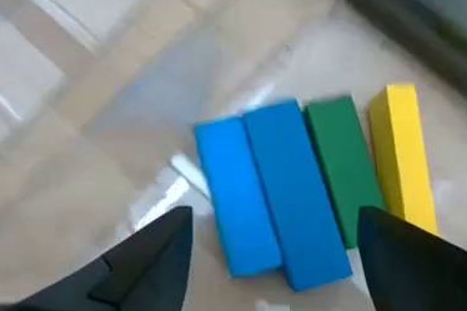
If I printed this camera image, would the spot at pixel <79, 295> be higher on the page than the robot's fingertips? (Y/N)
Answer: N.
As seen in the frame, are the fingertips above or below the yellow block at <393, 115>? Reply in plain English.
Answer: In the frame, the fingertips are below the yellow block at <393, 115>.
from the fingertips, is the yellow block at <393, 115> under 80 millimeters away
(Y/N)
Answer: N
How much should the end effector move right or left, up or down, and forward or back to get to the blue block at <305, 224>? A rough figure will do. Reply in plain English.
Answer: To get to the blue block at <305, 224>: 20 millimeters to the right, 42 millimeters down and 69 millimeters forward.
